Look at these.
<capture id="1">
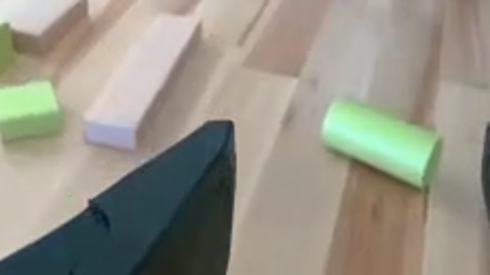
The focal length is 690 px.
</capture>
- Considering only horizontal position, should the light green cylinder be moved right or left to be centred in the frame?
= left
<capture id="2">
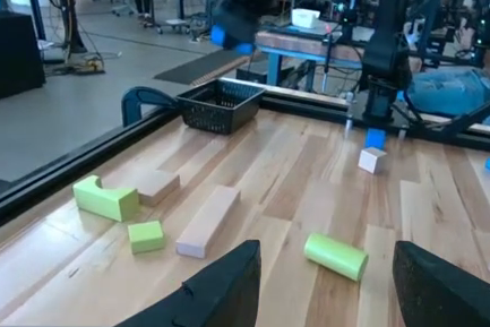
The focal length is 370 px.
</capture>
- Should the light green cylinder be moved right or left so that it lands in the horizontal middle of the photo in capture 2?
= left
